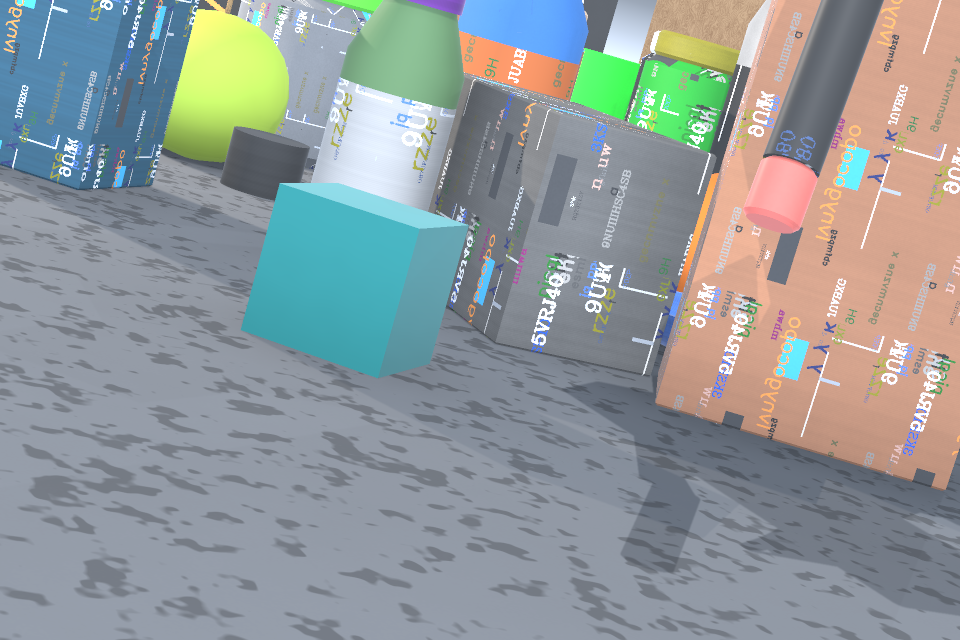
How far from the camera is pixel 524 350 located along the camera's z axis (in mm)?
640

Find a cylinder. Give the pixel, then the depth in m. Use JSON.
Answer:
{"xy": [262, 162], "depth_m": 0.830}

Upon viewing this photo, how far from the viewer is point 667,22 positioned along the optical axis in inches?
96.95

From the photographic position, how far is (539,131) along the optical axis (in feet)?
2.087

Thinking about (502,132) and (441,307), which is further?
(502,132)

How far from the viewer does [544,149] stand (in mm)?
629

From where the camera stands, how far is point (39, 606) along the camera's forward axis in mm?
292

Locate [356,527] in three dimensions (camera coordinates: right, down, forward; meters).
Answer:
(-0.025, 0.042, 0.381)

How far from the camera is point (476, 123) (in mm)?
692

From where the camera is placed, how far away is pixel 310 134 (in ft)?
3.252

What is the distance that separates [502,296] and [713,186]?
23.0cm

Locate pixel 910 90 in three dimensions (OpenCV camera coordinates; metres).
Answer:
(0.134, -0.071, 0.586)

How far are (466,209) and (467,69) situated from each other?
176mm

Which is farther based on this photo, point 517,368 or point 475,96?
point 475,96

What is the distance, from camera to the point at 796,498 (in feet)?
1.734

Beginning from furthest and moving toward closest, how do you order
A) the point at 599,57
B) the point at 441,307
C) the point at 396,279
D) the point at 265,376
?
1. the point at 599,57
2. the point at 441,307
3. the point at 396,279
4. the point at 265,376

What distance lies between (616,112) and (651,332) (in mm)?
651

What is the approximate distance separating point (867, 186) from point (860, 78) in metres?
0.034
